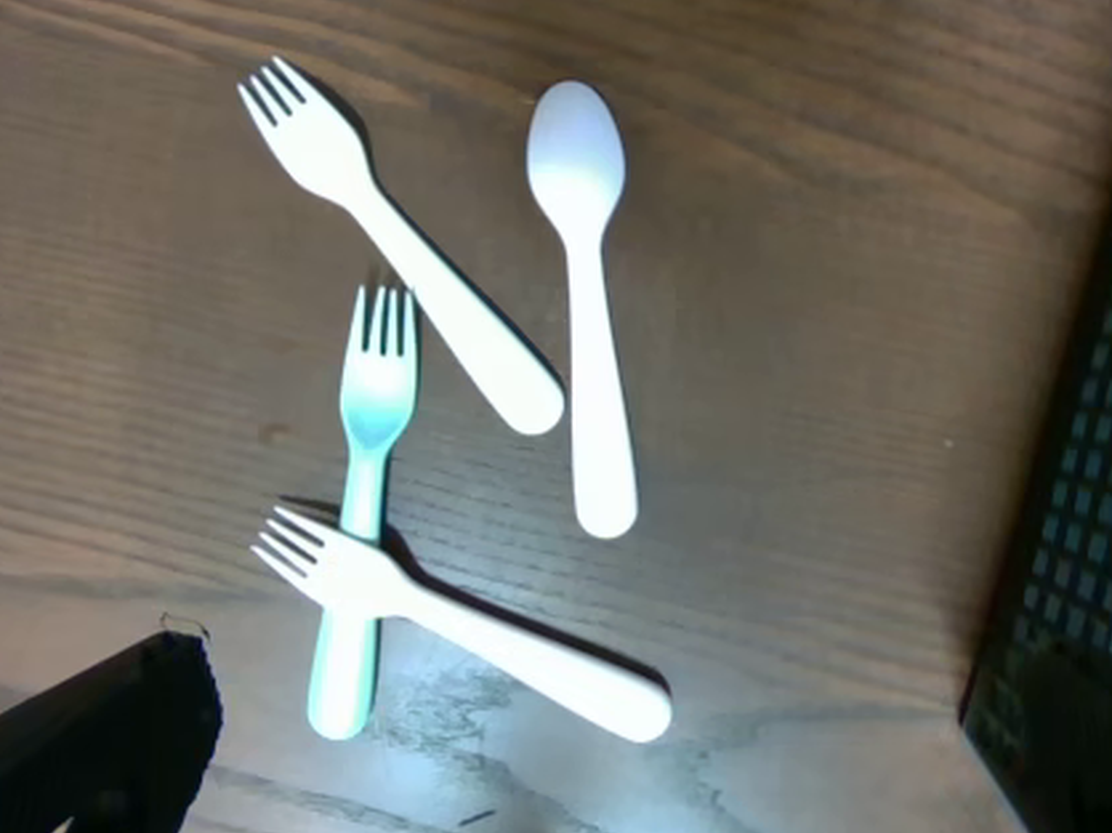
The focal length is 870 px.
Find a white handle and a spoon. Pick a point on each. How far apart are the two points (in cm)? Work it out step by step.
White handle: pixel (618, 698), depth ≈ 31.2 cm
Spoon: pixel (578, 171), depth ≈ 30.1 cm
Offset across the image ≈ 18.8 cm
Depth offset = 31.2 - 30.1 = 1.1 cm
Total distance = √(offset across the image² + depth offset²) = √(18.8² + 1.1²) = 18.8 cm
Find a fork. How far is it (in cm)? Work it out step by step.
Pixel: (312, 137)
Edges: (257, 73), (552, 427)
Size in pixels = √((552 - 257)² + (427 - 73)²) = 461 px
Real size ≈ 16.1 cm
Depth = focal length × real size / size in pixels = 870 × 16.1 / 461 = 30.4 cm
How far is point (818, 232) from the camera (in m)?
0.31
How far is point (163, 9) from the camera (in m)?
0.30
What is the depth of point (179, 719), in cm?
9.3
